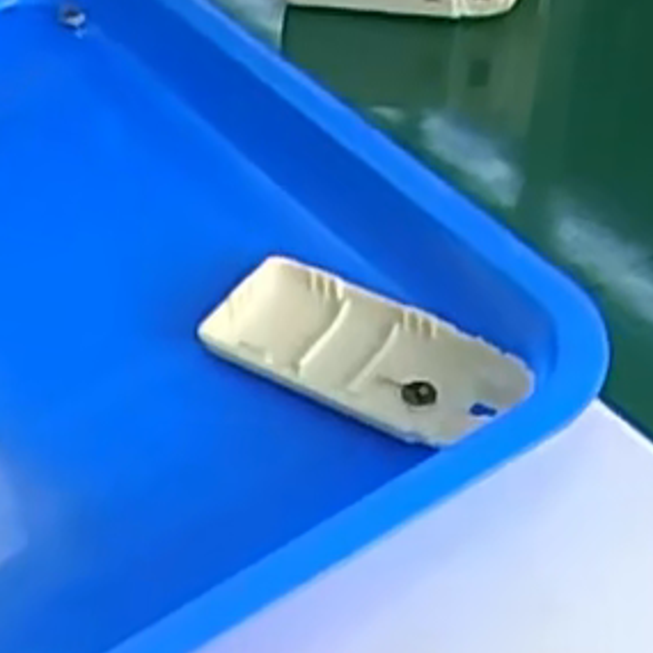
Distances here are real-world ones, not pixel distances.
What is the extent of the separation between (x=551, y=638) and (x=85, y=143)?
34.8 centimetres

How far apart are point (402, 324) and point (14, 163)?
11.69 inches

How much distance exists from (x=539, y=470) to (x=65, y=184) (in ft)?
1.160

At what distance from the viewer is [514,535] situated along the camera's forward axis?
0.409m

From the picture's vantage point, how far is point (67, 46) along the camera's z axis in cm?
64.2

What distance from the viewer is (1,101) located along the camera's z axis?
0.677 metres

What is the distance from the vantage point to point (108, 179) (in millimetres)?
670

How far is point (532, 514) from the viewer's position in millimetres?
411

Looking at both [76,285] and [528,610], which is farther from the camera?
[76,285]

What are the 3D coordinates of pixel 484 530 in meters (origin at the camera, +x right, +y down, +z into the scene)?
(0.044, 0.057, 0.406)

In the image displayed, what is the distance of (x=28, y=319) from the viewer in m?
0.790

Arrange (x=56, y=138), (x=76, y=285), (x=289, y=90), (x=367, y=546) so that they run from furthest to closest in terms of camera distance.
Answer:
(x=76, y=285)
(x=56, y=138)
(x=289, y=90)
(x=367, y=546)

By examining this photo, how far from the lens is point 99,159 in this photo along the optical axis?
26.18 inches

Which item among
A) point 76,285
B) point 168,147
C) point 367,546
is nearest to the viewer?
point 367,546

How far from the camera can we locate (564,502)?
1.357 ft

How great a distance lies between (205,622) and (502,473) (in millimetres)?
93

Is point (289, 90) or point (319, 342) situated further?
point (289, 90)

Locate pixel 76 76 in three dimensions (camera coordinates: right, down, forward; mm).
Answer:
(-106, -106, 628)

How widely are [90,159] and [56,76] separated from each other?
4.2 centimetres

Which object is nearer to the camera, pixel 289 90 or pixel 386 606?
pixel 386 606

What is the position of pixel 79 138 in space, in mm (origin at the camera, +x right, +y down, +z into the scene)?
(-111, -84, 660)

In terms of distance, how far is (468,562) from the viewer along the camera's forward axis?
0.405 meters

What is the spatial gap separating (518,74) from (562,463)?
0.280 m
